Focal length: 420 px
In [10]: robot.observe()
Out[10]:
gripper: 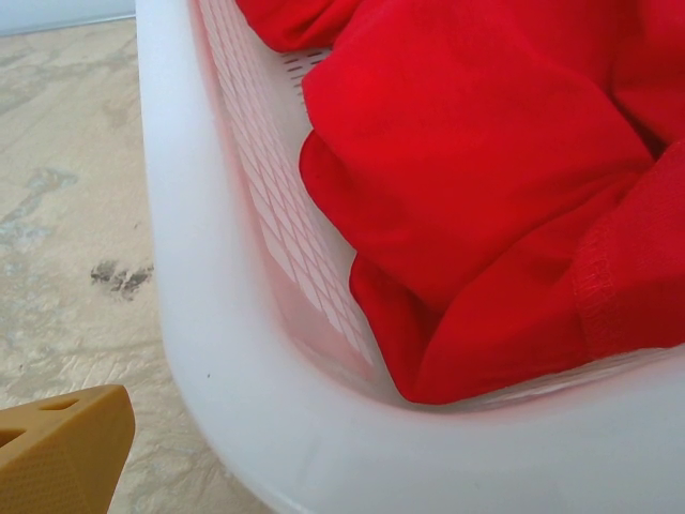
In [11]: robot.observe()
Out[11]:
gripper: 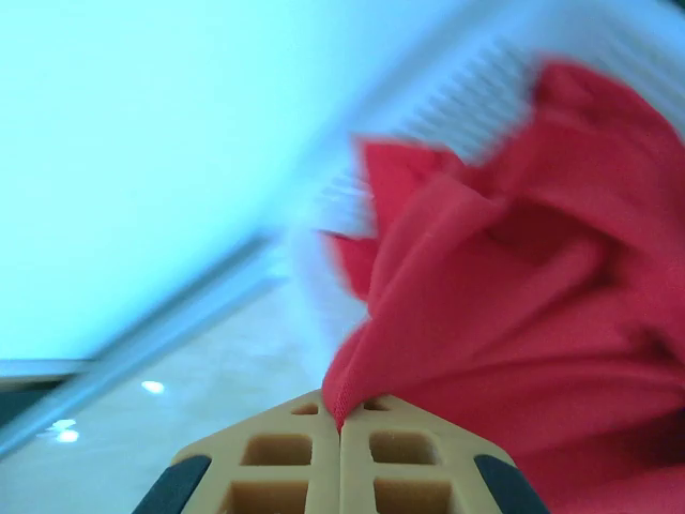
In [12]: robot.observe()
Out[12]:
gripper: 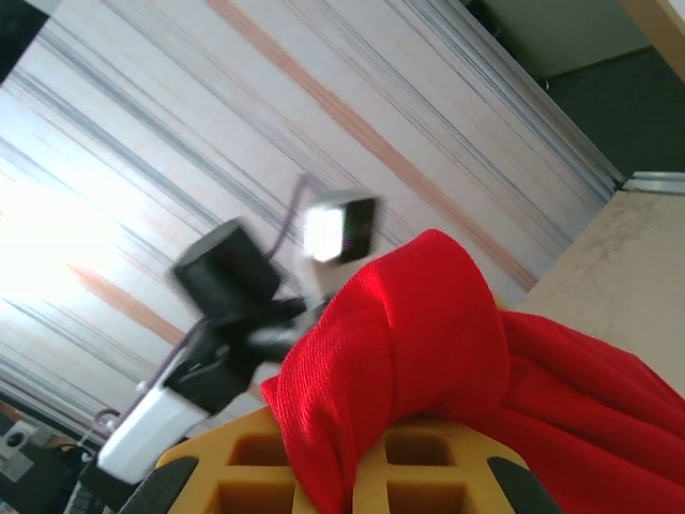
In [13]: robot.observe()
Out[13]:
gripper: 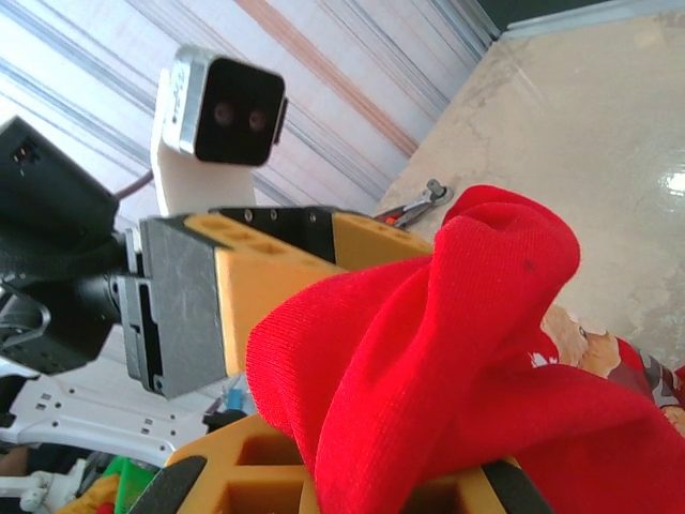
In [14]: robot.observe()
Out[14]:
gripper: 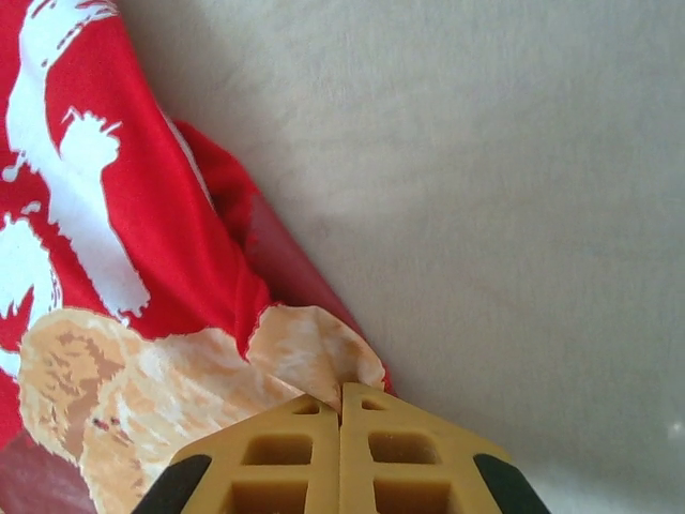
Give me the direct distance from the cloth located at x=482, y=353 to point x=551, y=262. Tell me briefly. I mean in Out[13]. The cloth located at x=482, y=353 and point x=551, y=262 are 0.026 m apart.
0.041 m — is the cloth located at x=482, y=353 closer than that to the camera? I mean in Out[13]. no
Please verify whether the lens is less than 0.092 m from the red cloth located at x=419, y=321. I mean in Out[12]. yes
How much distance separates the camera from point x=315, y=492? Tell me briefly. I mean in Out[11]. Along the camera's viewing axis, point x=315, y=492 is 0.056 m out.
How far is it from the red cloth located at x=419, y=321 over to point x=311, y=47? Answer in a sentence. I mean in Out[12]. Point x=311, y=47 lies at a distance from the red cloth located at x=419, y=321 of about 0.751 m.
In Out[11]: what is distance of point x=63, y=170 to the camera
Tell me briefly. Along the camera's viewing axis, point x=63, y=170 is 0.355 m out.
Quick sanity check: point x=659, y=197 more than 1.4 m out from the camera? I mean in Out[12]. no
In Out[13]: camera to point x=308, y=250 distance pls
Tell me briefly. Judging by eye, point x=308, y=250 is 0.219 m from the camera.
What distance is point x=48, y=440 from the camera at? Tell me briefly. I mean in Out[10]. The depth of point x=48, y=440 is 0.070 m.
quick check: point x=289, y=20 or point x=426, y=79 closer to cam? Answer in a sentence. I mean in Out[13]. Between point x=289, y=20 and point x=426, y=79, the one that comes first in depth is point x=289, y=20.
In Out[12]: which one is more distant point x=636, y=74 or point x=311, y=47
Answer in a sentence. Between point x=636, y=74 and point x=311, y=47, the object deeper in the scene is point x=636, y=74.
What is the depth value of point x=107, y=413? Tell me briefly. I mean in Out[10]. Point x=107, y=413 lies at roughly 0.086 m from the camera.
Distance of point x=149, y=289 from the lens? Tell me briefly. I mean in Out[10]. Point x=149, y=289 lies at roughly 0.185 m from the camera.
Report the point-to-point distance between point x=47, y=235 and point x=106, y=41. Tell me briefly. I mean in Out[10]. Going straight from point x=47, y=235 to point x=106, y=41 covers 0.203 m.
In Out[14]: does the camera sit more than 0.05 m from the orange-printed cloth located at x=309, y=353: yes
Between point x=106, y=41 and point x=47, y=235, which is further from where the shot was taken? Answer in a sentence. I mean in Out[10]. Of point x=47, y=235 and point x=106, y=41, the one farther from the camera is point x=106, y=41.
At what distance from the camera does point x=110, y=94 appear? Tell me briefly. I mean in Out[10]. The distance between the lens and point x=110, y=94 is 0.283 m.
